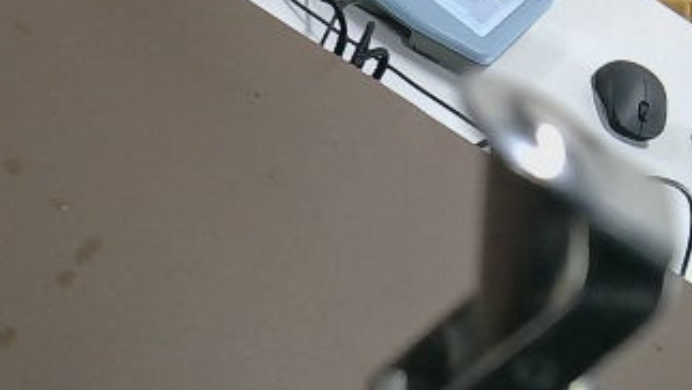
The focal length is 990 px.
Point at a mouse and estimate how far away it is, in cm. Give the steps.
Location: (630, 93)
Edges: (596, 100), (665, 100)
Span in the image = 665 - 596 = 69 px
True span ≈ 6.6 cm
Depth = focal length · true span / span in the image = 990 · 6.6 / 69 = 94.7 cm
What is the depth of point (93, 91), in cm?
47.3
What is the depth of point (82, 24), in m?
0.50
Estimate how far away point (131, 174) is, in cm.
45.0
